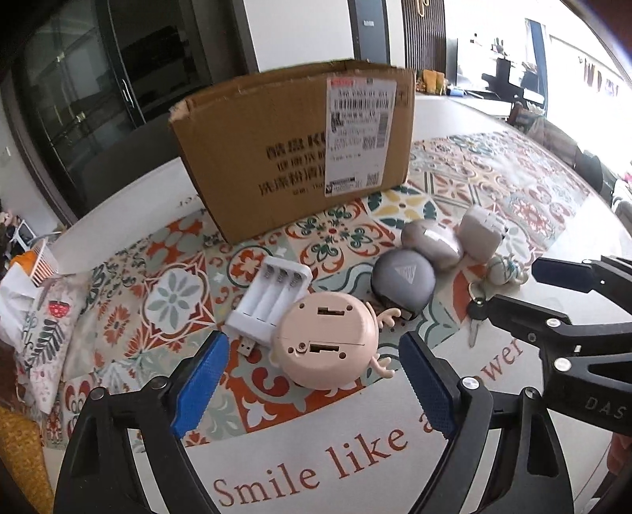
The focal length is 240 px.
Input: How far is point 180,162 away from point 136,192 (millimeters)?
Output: 122
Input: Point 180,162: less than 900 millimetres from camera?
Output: yes
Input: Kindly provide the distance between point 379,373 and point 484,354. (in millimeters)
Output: 99
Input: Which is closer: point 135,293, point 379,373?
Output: point 379,373
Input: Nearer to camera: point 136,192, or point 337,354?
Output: point 337,354
